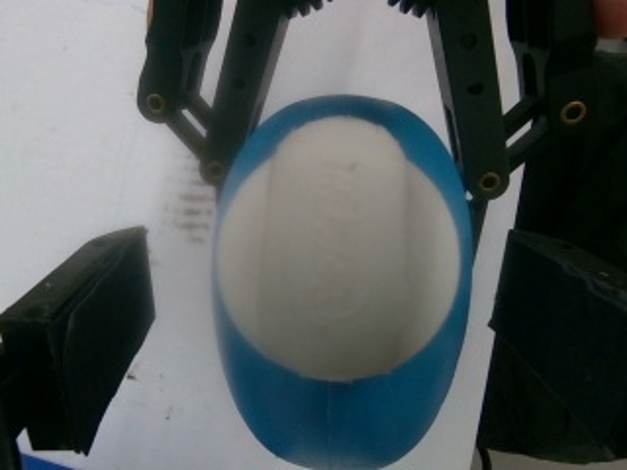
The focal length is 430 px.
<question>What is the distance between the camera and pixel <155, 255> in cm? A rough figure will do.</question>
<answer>32</answer>
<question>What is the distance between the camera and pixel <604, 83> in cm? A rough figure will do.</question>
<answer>42</answer>
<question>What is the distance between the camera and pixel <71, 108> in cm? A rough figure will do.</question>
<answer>34</answer>
